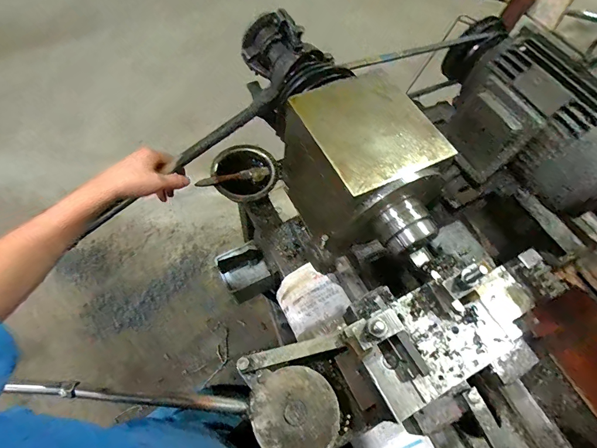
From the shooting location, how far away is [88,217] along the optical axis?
1.397 feet

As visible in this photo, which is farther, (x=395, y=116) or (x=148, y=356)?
(x=148, y=356)

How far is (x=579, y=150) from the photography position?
1.716 feet

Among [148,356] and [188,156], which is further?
[148,356]

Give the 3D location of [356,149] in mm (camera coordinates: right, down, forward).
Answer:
(71, -91, 425)

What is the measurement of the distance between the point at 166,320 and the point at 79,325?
30.0 centimetres

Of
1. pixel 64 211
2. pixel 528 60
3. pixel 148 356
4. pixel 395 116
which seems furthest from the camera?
pixel 148 356

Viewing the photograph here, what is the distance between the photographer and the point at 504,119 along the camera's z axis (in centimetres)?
53.7

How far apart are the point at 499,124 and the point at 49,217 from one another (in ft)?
2.077

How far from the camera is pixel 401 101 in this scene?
470 millimetres

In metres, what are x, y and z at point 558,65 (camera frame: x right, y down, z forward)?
(0.409, -0.249, 0.550)

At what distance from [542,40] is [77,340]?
4.976 feet

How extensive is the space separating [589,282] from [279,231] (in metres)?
0.505

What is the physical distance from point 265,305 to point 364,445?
819 mm

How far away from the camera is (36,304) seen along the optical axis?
4.051 ft

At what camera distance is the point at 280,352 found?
42.3 centimetres

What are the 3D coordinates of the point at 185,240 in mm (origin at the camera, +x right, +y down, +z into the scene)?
(-487, 72, 1464)

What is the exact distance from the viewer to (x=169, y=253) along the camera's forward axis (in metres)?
1.430

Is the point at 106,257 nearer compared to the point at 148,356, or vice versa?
the point at 148,356

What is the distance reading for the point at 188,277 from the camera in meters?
1.398

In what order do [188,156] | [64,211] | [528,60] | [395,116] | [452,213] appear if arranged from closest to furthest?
[64,211], [395,116], [188,156], [528,60], [452,213]

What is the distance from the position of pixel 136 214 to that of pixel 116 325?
0.469 meters

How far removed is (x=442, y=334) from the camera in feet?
1.389
